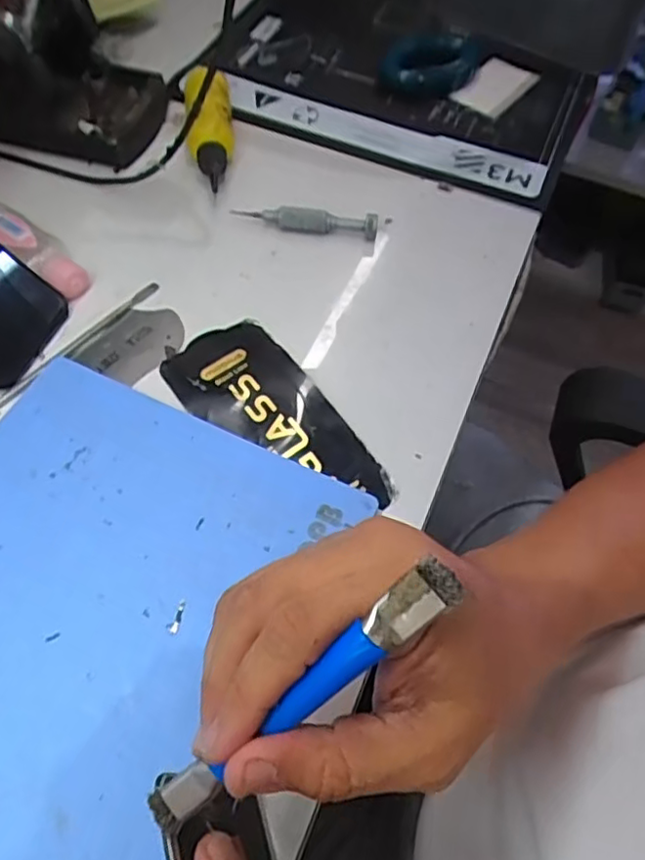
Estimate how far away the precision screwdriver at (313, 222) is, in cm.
47.9
